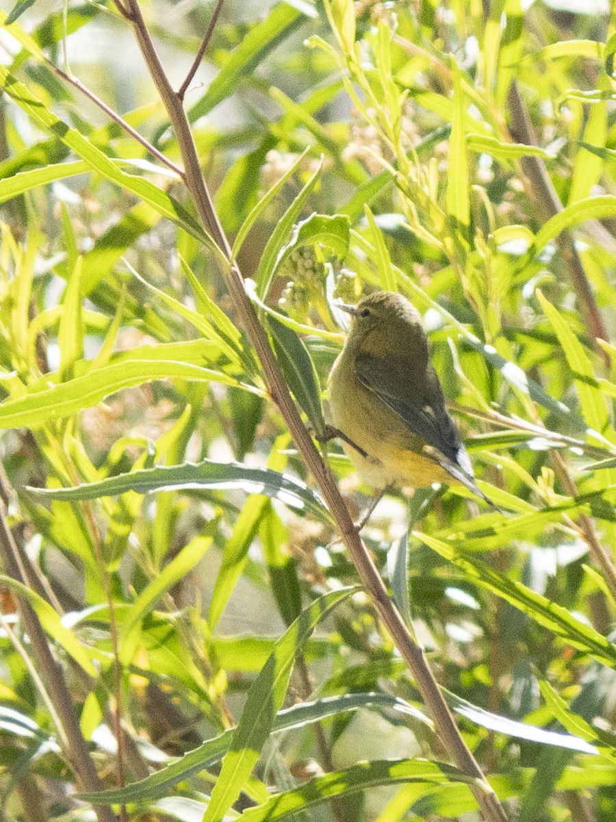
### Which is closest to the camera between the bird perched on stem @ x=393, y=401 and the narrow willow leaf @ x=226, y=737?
the narrow willow leaf

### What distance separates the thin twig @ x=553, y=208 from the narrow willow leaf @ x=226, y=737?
~23.5 cm

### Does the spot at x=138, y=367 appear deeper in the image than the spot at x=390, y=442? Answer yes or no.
no

